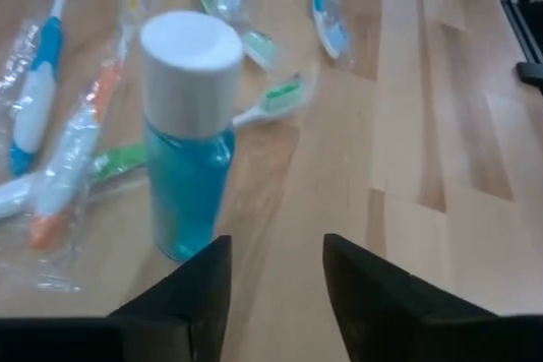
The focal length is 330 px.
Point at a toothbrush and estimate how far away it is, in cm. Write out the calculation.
Location: (38, 93)
Edges: (24, 84), (54, 91)
Span in pixels = √((54 - 24)² + (91 - 84)²) = 31 px
Actual span ≈ 1.5 cm
Distance = focal length × actual span / span in pixels = 330 × 1.5 / 31 = 16.0 cm
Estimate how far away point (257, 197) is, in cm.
15.8
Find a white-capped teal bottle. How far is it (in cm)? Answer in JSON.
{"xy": [191, 46], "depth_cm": 6.8}
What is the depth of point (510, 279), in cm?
15.7
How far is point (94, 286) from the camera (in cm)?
12.1
